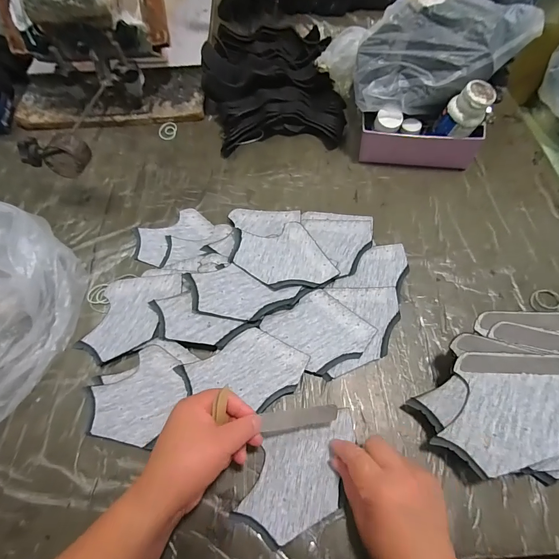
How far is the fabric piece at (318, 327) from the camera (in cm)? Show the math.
Endpoints: (259, 326), (376, 331)
Real size ~ 14.3 cm
Apparent size = sqrt((376 - 259)**2 + (331 - 326)**2) = 117 px
Focal length ~ 330 px
Distance = focal length * real size / apparent size = 330 * 14.3 / 117 = 40.3 cm
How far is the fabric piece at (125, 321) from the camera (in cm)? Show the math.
Endpoints: (157, 269), (100, 362)
Real size ~ 14.0 cm
Apparent size = sqrt((157 - 100)**2 + (362 - 269)**2) = 109 px
Distance = focal length * real size / apparent size = 330 * 14.0 / 109 = 42.4 cm
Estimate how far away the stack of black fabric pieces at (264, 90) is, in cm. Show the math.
Endpoints: (205, 95), (340, 96)
Real size ~ 24.2 cm
Apparent size = sqrt((340 - 205)**2 + (96 - 95)**2) = 135 px
Distance = focal length * real size / apparent size = 330 * 24.2 / 135 = 59.2 cm
